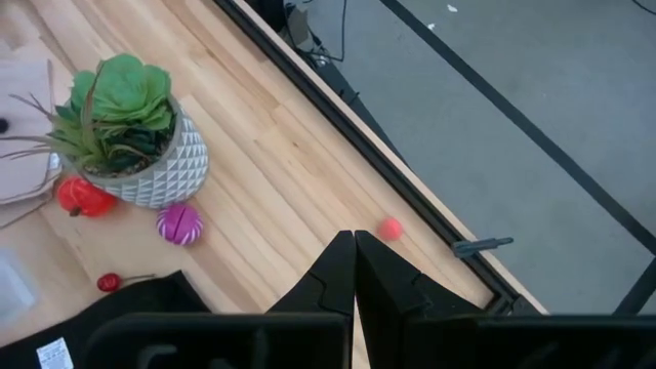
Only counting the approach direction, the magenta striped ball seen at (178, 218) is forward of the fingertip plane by 10.9 inches.
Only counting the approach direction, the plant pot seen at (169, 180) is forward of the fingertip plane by 10.4 inches.
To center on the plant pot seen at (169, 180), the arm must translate left.
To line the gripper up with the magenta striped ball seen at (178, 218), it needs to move 7.5 inches to the left.
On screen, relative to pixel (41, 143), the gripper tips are lower.
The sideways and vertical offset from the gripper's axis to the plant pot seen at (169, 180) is 7.4 inches to the left and 2.8 inches down.
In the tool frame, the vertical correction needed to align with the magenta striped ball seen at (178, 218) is 4.9 inches down.
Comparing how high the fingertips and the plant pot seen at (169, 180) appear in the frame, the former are lower.
